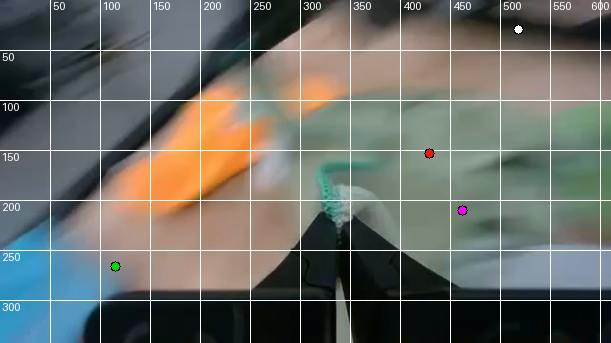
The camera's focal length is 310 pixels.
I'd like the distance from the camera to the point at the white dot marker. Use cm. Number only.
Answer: 51.5
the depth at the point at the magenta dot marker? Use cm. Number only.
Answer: 32.6
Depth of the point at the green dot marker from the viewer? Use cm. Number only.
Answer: 35.8
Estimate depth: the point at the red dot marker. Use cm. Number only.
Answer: 34.3
